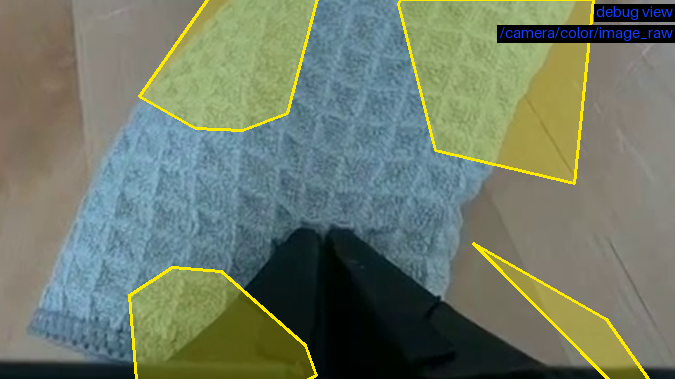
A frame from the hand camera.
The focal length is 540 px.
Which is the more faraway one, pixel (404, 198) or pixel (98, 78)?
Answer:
pixel (98, 78)
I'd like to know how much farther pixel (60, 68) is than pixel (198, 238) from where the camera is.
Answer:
roughly 32 mm
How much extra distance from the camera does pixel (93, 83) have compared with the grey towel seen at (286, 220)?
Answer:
roughly 25 mm
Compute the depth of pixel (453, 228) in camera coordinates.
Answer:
roughly 113 mm
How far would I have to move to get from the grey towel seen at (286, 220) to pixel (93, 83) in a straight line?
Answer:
roughly 69 mm
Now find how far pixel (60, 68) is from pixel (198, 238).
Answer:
roughly 72 mm
